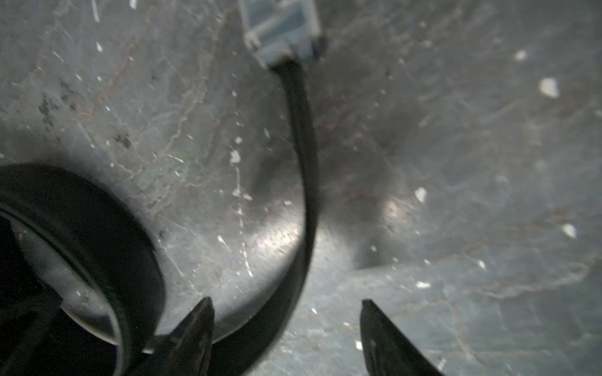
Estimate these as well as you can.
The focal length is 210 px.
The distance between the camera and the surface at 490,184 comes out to 8.6 centimetres.
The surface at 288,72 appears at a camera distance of 8.5 centimetres.
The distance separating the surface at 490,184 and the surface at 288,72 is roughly 9.3 centimetres.
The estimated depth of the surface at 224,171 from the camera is 10.5 centimetres.
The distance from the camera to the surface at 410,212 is 9.6 centimetres.
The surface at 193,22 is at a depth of 8.5 centimetres.
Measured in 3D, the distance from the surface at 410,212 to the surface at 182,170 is 11.3 centimetres.
